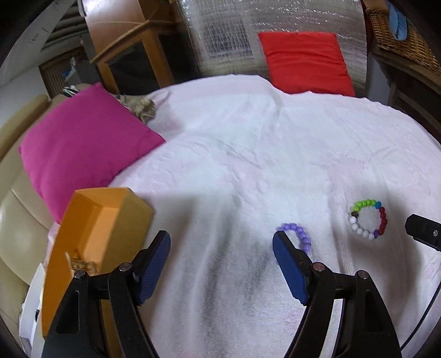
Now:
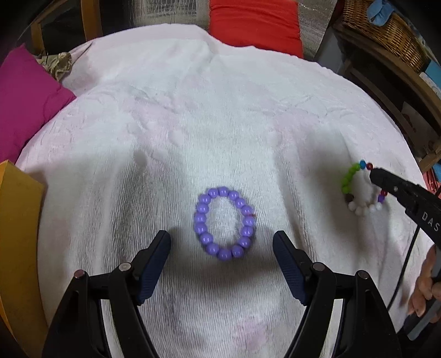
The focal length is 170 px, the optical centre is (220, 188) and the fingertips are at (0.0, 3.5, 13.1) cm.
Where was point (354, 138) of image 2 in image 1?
[394, 176]
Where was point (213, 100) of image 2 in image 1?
[285, 157]
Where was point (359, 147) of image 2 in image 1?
[398, 184]
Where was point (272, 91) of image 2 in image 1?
[329, 144]
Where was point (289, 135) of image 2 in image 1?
[339, 183]
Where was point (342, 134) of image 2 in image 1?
[383, 175]
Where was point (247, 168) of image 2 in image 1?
[309, 210]
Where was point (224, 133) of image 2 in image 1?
[294, 184]
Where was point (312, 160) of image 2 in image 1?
[355, 201]
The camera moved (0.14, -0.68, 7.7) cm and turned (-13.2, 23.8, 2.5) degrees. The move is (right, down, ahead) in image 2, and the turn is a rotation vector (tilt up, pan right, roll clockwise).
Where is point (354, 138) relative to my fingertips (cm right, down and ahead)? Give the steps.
Match in image 1: (394, 176)
Lens distortion: too large to triangulate
Estimated depth ≈ 19.1 cm
Right of the camera ≈ 20.5 cm
Down from the camera ≈ -7.8 cm
From the fingertips = (right, down, depth) − fingertips = (20.5, -7.8, 19.1) − (0.0, 3.5, 13.1) = (20.5, -11.3, 6.0) cm
Between the fingers? no
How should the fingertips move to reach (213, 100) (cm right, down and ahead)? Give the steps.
Match in image 1: (285, 157)
Lens distortion: too large to triangulate
Estimated depth ≈ 19.3 cm
Right of the camera ≈ -0.9 cm
Down from the camera ≈ -11.1 cm
From the fingertips = (right, down, depth) − fingertips = (-0.9, -11.1, 19.3) − (0.0, 3.5, 13.1) = (-0.9, -14.6, 6.2) cm
Between the fingers? no
